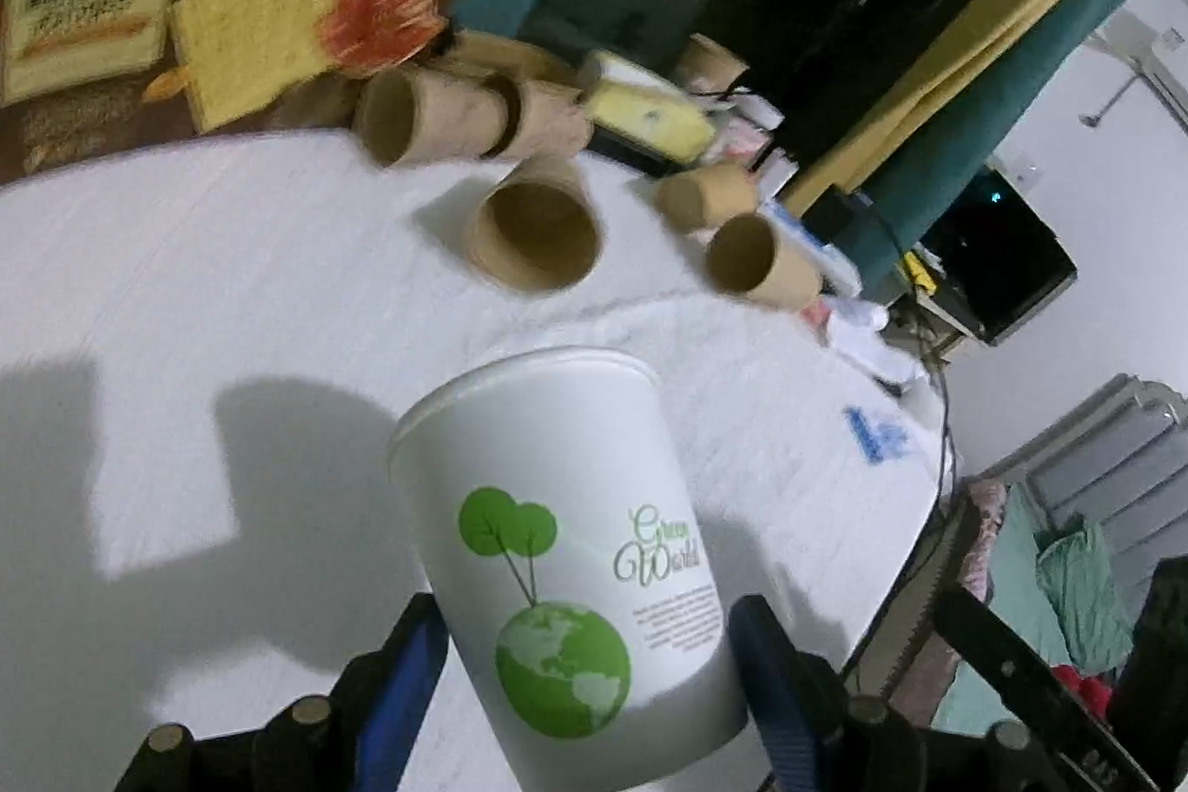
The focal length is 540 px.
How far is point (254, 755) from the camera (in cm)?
6.2
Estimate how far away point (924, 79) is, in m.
0.63
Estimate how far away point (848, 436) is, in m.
0.41
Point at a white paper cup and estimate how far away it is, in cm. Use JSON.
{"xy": [570, 567], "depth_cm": 9.4}
